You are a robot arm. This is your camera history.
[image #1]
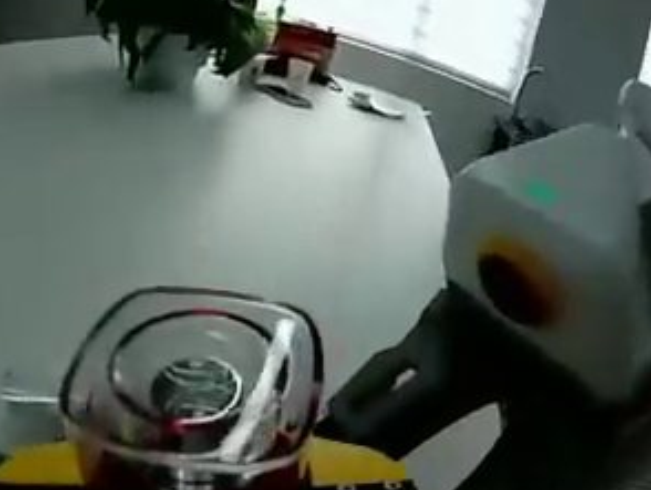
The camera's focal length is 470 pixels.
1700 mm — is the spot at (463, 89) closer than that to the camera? No.
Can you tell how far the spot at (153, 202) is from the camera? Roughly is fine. 448 mm.
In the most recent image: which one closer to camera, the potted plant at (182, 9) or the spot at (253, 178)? The spot at (253, 178).
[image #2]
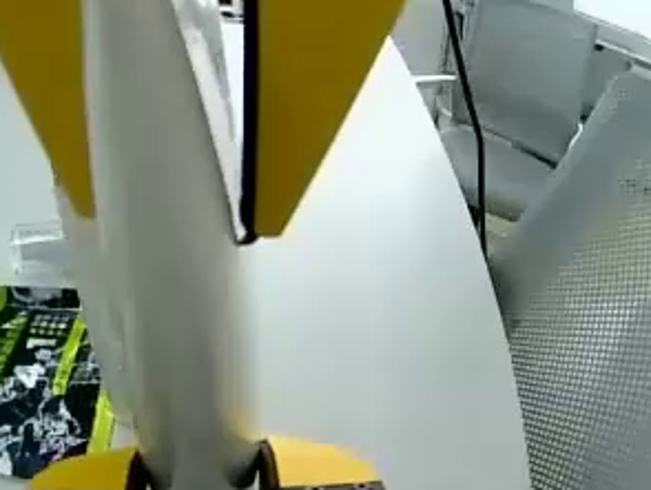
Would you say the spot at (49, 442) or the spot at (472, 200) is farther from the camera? The spot at (472, 200).
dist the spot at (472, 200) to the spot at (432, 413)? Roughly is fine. 1169 mm.
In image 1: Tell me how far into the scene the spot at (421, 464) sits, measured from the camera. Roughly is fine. 273 mm.
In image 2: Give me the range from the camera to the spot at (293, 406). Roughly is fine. 206 mm.
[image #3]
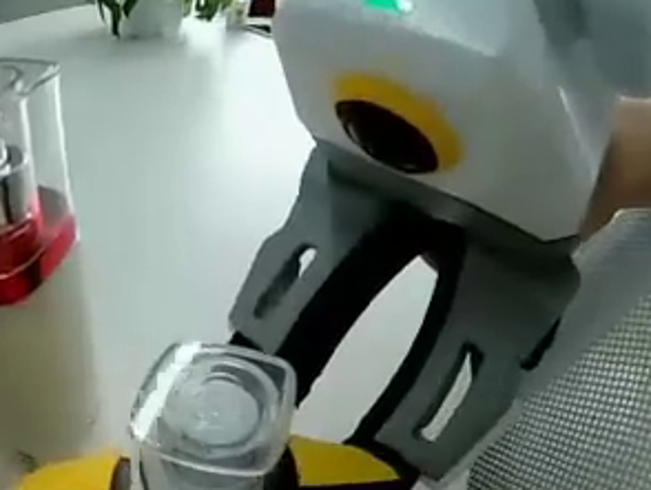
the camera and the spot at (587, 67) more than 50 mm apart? Yes.
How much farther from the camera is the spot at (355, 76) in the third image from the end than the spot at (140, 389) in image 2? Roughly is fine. 2143 mm.
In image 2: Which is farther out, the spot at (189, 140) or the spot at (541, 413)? The spot at (541, 413).
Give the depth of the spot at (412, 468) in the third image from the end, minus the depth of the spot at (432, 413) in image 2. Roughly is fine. 55 mm.
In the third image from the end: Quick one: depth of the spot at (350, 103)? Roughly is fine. 1309 mm.
